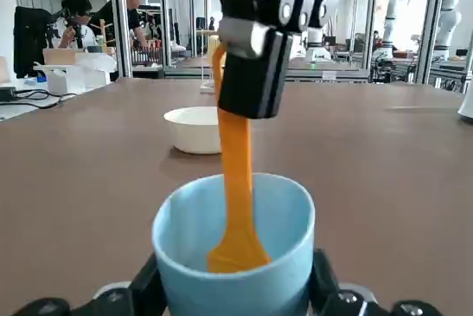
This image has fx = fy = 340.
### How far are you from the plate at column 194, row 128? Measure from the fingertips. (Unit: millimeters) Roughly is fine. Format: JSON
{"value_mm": 306}

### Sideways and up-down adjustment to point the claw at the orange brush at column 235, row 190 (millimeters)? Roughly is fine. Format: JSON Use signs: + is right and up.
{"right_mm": -2, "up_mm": 35}

